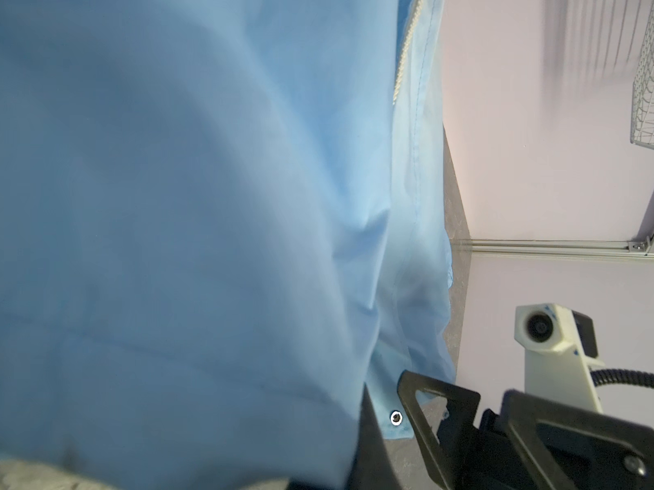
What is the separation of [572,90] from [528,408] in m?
0.556

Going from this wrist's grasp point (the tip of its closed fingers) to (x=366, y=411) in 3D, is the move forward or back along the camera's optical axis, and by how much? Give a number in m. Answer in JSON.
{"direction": "back", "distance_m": 0.017}

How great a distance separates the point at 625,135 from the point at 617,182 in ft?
0.379

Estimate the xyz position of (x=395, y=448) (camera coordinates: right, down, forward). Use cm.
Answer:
(9.3, 25.7, 37.3)

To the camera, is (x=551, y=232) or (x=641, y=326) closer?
(x=641, y=326)

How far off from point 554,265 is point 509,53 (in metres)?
0.549

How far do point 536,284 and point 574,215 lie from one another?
185 mm

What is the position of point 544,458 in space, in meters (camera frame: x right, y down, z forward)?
(0.090, 0.083, 0.112)

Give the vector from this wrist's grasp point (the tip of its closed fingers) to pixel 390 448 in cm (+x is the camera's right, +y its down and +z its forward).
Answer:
(8.1, 19.9, 26.6)

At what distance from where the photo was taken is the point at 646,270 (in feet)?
2.062

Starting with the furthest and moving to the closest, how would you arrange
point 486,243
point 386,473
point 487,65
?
point 486,243 → point 487,65 → point 386,473

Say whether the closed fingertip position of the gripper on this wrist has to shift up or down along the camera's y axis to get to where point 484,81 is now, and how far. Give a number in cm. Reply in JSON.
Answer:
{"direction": "up", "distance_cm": 32.3}

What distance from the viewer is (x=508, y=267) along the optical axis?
0.773 meters

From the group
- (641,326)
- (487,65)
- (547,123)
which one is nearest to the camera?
(487,65)

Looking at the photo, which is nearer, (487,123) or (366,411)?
(366,411)

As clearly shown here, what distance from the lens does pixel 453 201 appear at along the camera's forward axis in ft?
2.014

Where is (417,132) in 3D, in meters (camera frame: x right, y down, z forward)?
(0.069, -0.079, 0.205)

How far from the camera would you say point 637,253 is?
2.055 ft

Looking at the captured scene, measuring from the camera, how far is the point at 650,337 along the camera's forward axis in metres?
0.567

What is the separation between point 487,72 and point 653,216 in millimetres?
493

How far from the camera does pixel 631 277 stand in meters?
0.633

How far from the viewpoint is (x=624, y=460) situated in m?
0.121

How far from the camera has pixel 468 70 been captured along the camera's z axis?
471 millimetres

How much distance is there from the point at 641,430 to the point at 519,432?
62 millimetres

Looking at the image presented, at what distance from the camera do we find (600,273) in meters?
0.666

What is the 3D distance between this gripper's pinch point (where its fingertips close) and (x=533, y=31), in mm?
561

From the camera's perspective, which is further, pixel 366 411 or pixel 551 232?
pixel 551 232
